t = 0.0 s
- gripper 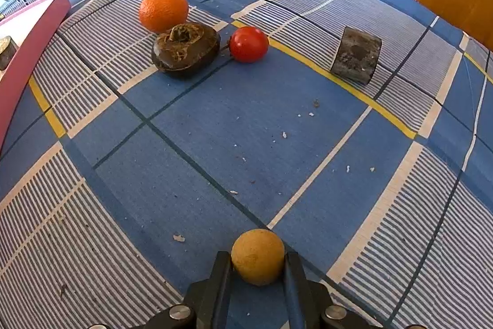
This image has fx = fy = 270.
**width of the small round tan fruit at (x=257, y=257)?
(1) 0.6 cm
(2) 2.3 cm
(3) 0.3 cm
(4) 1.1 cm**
2

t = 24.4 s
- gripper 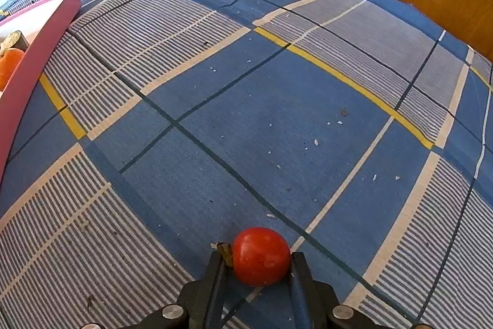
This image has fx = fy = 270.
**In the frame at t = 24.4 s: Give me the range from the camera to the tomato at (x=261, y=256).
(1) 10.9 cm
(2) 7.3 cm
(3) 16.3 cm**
1

